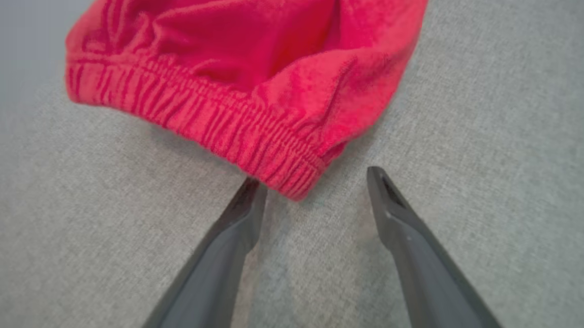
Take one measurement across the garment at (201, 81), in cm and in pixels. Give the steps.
Actual size ≈ 12.2 cm
Endpoints: (66, 81), (398, 81)
Apparent size = 398 - 66 = 332 px
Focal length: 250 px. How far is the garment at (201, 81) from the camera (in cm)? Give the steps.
Depth = focal length * actual size / apparent size = 250 * 12.2 / 332 = 9.2 cm
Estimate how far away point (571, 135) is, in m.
0.12
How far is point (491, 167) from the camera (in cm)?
11.3
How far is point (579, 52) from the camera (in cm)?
13.5
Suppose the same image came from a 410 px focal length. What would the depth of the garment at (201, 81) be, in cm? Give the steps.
Depth = focal length * actual size / apparent size = 410 * 12.2 / 332 = 15.1 cm
